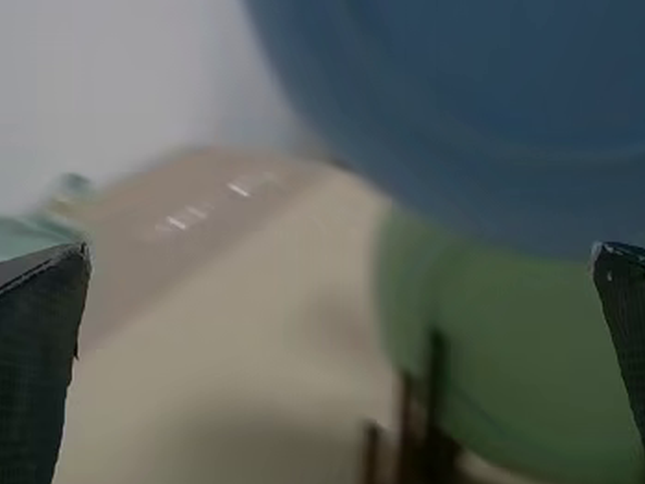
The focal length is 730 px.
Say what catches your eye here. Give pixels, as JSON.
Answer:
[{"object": "green plate", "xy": [533, 350]}]

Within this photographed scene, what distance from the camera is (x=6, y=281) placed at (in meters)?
0.077

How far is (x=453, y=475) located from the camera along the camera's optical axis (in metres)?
0.394

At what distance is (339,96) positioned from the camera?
0.678 feet

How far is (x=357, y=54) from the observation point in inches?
7.86

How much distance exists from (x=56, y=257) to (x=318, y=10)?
0.131 m

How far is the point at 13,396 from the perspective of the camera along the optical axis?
7.4 cm

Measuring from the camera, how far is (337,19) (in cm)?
19.8

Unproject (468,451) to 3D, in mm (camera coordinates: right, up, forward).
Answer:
(78, -114, 405)

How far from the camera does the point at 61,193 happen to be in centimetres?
66.9

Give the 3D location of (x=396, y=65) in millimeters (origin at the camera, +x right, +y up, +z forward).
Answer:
(20, 48, 198)

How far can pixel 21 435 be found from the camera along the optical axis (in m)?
0.075
